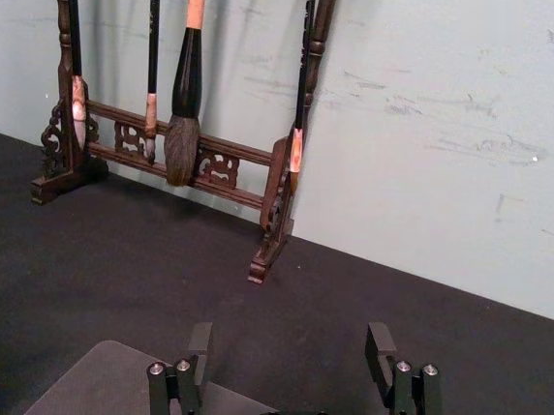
more remote of the surface at x=95, y=331 and the surface at x=485, y=186: surface at x=485, y=186
more remote of the surface at x=26, y=202 and the surface at x=460, y=401: surface at x=26, y=202
more remote of the surface at x=503, y=251 and the surface at x=166, y=330: surface at x=503, y=251
camera depth of the surface at x=118, y=41 (mm): 426
